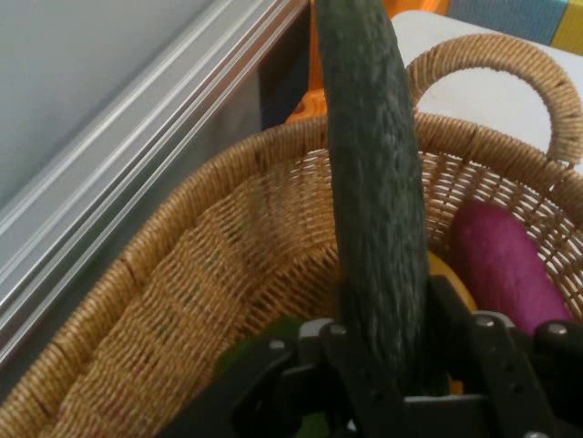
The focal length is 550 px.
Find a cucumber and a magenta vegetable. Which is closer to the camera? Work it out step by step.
Cucumber: pixel (375, 163), depth ≈ 15.8 cm
Magenta vegetable: pixel (496, 262), depth ≈ 29.1 cm
Compare the depths: 15.8 < 29.1
Closer: cucumber
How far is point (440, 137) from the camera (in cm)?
31.8
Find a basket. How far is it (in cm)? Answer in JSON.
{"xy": [235, 255], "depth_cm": 31.2}
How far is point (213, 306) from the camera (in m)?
0.302
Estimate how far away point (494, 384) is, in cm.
10.7
